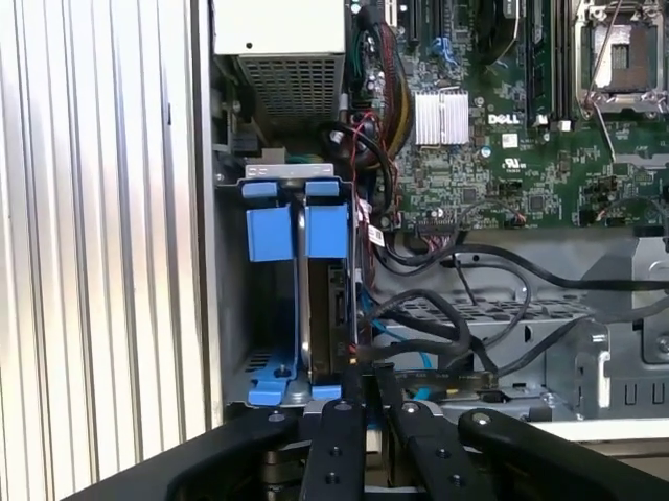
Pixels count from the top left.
(1) Farther one, the surface at [207, 233] or the surface at [543, 478]?
Solution: The surface at [207, 233].
(2) If you measured from the camera, how much farther would the disk at pixel [337, 307] be than the surface at [223, 427]? Roughly is fine.
Solution: Approx. 12 centimeters.
(3) The surface at [253, 85] — depth? Roughly is fine.
Solution: Approx. 23 centimeters.
(4) Give me the range from the camera to the surface at [206, 376]. Roughly is fine.
Solution: Approx. 20 centimeters.
